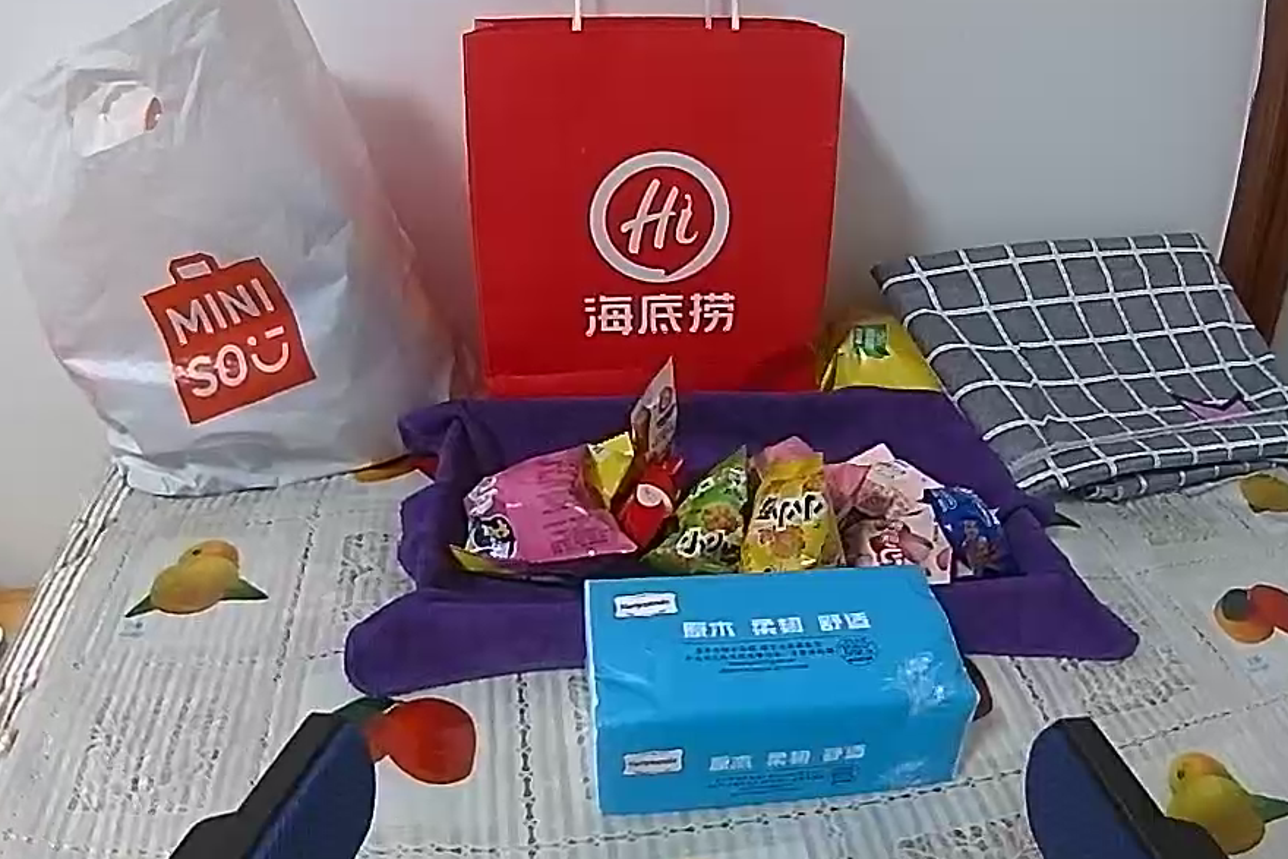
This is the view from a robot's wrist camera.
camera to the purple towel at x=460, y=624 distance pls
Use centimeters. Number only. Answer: 39.7
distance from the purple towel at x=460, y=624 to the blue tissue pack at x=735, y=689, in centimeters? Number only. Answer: 13.8
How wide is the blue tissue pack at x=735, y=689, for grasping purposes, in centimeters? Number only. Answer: 9.7
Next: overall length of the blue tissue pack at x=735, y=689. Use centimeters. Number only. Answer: 15.0
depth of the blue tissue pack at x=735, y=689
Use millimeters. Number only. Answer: 335
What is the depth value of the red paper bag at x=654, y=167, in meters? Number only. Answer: 0.507
